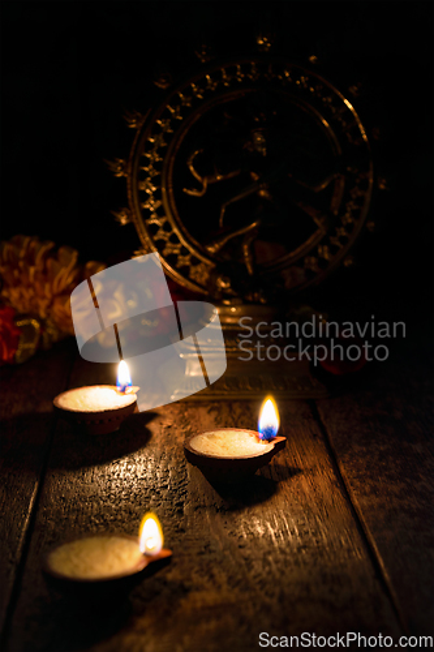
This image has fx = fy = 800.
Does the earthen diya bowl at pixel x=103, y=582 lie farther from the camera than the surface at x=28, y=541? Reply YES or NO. NO.
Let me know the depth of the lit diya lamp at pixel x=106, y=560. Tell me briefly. About 449 millimetres from the camera.
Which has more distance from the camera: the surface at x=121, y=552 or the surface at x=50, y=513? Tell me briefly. The farther one is the surface at x=50, y=513.
